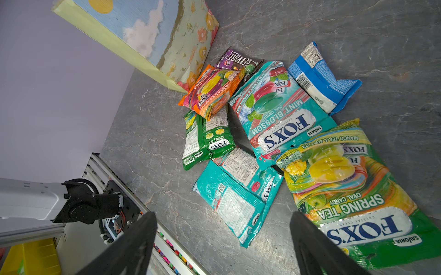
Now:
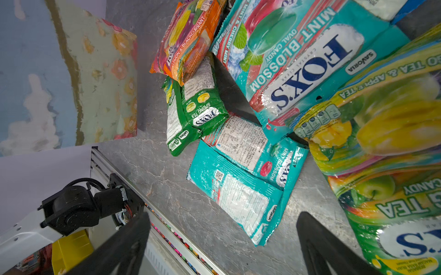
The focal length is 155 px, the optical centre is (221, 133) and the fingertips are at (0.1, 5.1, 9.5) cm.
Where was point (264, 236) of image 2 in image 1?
[248, 237]
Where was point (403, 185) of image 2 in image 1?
[329, 199]
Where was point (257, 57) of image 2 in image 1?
[258, 114]
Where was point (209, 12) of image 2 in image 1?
[232, 82]
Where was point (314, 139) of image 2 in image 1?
[287, 169]
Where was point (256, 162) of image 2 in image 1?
[249, 181]
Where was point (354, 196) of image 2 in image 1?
[306, 206]
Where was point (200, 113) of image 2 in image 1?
[215, 141]
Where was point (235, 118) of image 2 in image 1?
[238, 149]
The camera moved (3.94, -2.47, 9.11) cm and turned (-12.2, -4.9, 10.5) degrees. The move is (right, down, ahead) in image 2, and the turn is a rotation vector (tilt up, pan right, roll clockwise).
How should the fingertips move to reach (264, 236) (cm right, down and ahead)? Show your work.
Match in image 1: (248, 237)
Lens distortion: small
Without the rotation = (248, 237) rotated by (12.2, 4.9, -10.5) degrees = (273, 189)
Parallax in y = 189 - 236 = -47 px
Pixels from centre = 189 - 133 = 56 px
Depth = (focal length * move down - pixels from centre * move ahead) / parallax = (155 * (-2.47) - 56 * 9.11) / (-47) = (-382.85 - 510.16) / (-47) = -893.01 / (-47) = 19.0 cm
Right of the camera ~ 5.3 cm
Down from the camera ~ 11.8 cm
From the fingertips = (right, down, depth) - fingertips = (5.3, 11.8, 19.0) - (0.1, 5.1, 9.5) = (5.2, 6.7, 9.5) cm
Between the fingers? no
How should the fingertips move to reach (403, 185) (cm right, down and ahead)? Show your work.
Match in image 1: (329, 199)
Lens distortion: small
Without the rotation = (329, 199) rotated by (12.2, 4.9, -10.5) degrees = (351, 144)
Parallax in x = 351 - 403 = -52 px
Pixels from centre = 351 - 221 = 130 px
Depth = (focal length * move right - pixels from centre * move ahead) / parallax = (155 * 3.94 - 130 * 9.11) / (-52) = (610.7 - 1184.3) / (-52) = -573.6 / (-52) = 11.0 cm
Right of the camera ~ 12.9 cm
Down from the camera ~ 3.4 cm
From the fingertips = (right, down, depth) - fingertips = (12.9, 3.4, 11.0) - (0.1, 5.1, 9.5) = (12.8, -1.7, 1.5) cm
Between the fingers? no
